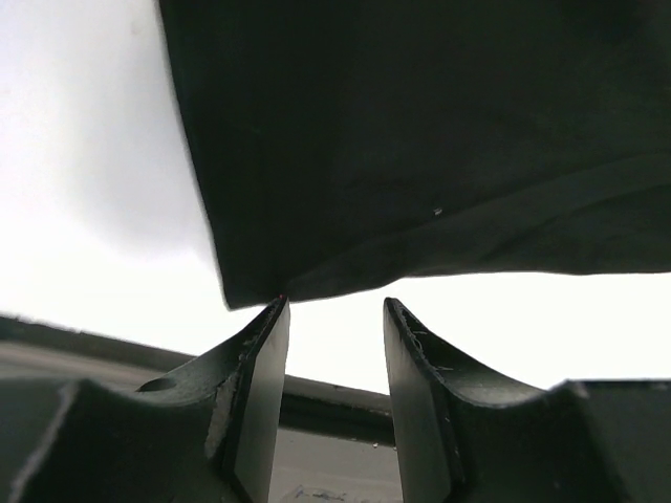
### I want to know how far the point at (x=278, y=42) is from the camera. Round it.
~0.12 m.

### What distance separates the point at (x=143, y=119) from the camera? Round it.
~0.13 m.

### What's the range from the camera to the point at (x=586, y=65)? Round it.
~0.13 m.

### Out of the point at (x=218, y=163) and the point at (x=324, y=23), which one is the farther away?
The point at (x=218, y=163).

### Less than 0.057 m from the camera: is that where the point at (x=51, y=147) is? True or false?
False.

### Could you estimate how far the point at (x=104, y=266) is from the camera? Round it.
~0.16 m.

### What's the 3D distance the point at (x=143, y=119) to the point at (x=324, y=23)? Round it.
~0.06 m.

